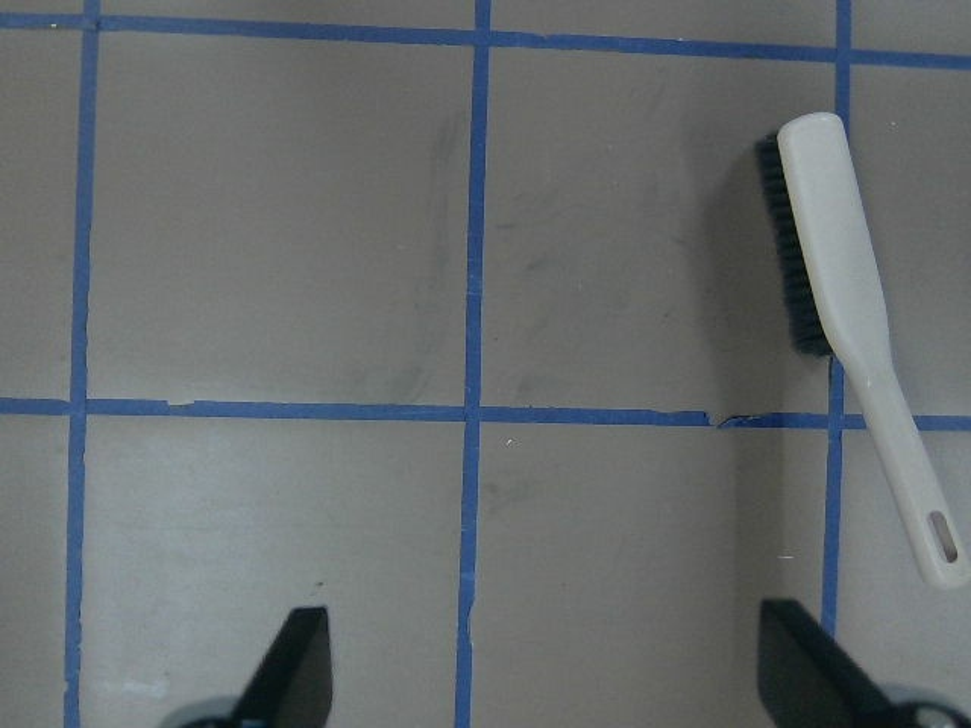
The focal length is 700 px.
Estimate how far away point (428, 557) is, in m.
0.444
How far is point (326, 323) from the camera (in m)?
0.437
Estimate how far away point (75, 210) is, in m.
0.427
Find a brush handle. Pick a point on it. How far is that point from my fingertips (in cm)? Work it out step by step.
Where the fingertips would meet: at (541, 620), depth ≈ 16.0 cm
Brush handle: at (921, 507), depth ≈ 37.5 cm
Ahead = object depth - fingertip depth = 37.5 - 16.0 = 21.5 cm
Right of the fingertips ≈ 22.0 cm
Down from the fingertips ≈ 1.8 cm
Distance = sqrt(ahead^2 + right^2 + down^2) = sqrt(21.5^2 + 22.0^2 + 1.8^2) = 30.8 cm
